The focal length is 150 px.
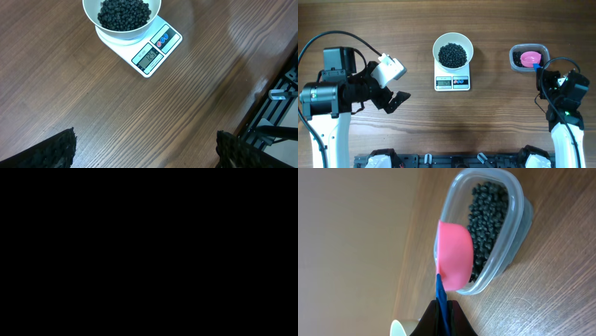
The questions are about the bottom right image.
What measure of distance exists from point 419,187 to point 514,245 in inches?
14.75

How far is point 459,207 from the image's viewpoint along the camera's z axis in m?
0.239

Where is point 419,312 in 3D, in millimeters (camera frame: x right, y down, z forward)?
(-87, 195, 494)

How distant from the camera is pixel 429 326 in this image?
6.2 centimetres

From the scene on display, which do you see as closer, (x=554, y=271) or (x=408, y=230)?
(x=554, y=271)

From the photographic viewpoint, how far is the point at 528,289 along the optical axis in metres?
0.210

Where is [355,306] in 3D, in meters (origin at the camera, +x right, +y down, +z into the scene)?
(-0.369, 0.218, 0.608)

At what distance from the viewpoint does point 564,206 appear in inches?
6.83

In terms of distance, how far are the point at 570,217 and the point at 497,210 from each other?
8.1 cm

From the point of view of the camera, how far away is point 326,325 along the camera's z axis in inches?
23.13

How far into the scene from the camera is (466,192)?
8.95 inches

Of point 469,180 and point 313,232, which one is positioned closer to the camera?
point 469,180

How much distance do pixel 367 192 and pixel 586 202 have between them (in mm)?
469

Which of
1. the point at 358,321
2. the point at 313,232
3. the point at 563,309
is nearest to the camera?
the point at 563,309

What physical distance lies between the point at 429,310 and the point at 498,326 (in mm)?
218

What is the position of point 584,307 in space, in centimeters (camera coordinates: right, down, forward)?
(14.5, 5.9, 16.3)

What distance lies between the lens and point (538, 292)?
199 mm

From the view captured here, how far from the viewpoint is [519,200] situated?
14.5cm

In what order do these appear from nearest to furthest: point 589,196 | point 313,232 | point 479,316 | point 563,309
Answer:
point 589,196, point 563,309, point 479,316, point 313,232

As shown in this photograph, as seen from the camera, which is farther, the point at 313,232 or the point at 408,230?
the point at 408,230

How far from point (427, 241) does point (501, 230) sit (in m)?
0.304

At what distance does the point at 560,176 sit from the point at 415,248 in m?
0.413

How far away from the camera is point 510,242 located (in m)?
0.158
